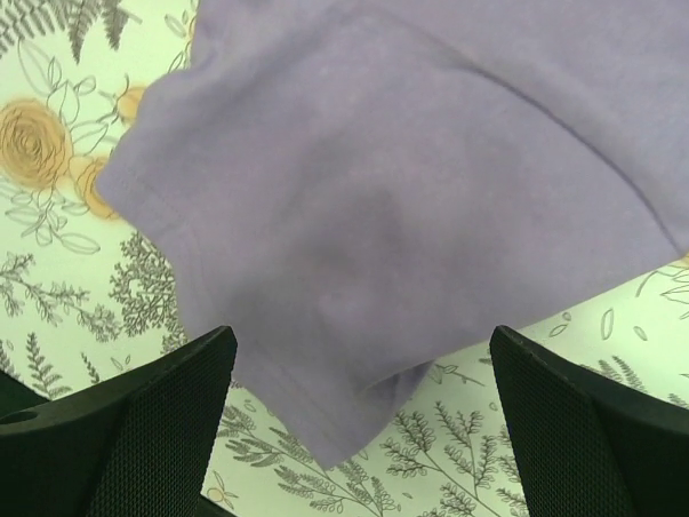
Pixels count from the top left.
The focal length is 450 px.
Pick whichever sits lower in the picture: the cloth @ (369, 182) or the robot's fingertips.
The robot's fingertips
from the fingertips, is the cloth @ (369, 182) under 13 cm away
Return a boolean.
True
